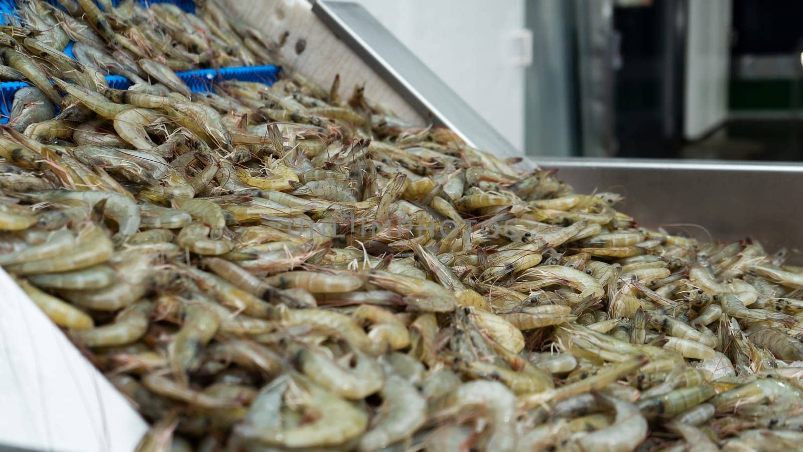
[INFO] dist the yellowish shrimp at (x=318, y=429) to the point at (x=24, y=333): 24 cm
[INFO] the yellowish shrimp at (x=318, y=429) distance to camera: 69 cm
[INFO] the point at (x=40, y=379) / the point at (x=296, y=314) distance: 20 cm
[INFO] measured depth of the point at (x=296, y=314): 79 cm
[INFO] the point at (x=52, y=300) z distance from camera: 74 cm
